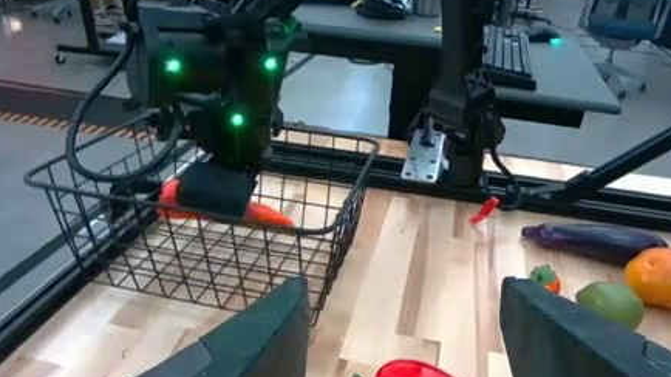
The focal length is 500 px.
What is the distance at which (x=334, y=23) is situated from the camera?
1040 millimetres

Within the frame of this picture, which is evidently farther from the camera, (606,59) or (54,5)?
(54,5)

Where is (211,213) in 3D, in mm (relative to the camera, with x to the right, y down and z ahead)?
(-106, 22, 437)

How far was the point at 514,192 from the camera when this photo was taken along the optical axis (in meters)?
0.680

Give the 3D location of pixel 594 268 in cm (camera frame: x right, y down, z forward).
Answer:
(30.5, 9.4, 56.9)

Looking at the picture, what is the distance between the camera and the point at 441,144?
2.523 ft

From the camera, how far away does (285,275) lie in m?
0.542

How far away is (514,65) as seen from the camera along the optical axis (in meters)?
1.030

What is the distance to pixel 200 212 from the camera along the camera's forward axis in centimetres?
43.5

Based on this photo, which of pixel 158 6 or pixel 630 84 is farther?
pixel 630 84

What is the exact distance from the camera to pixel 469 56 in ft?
1.955

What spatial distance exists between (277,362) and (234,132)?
395 mm

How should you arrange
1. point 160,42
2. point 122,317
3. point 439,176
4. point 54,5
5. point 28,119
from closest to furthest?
1. point 160,42
2. point 122,317
3. point 439,176
4. point 28,119
5. point 54,5

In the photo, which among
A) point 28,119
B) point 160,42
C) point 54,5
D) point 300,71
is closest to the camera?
point 160,42

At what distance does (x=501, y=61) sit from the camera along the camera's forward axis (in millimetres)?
1050

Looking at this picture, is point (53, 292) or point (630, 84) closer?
point (53, 292)

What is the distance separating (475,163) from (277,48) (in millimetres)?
361

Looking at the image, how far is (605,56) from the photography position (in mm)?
4717

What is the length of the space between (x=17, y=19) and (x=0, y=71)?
1.774m

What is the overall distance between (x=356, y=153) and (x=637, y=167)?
39.0 centimetres

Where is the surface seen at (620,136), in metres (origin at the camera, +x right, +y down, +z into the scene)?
(1.882, -0.342, 3.209)

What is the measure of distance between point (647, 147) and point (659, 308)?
0.207 m

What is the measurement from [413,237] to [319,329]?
0.650ft
